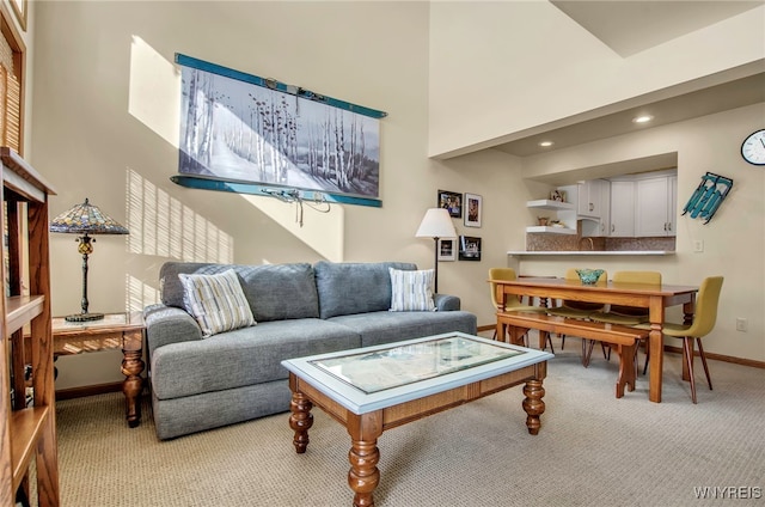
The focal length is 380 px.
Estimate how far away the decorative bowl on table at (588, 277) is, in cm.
315.4
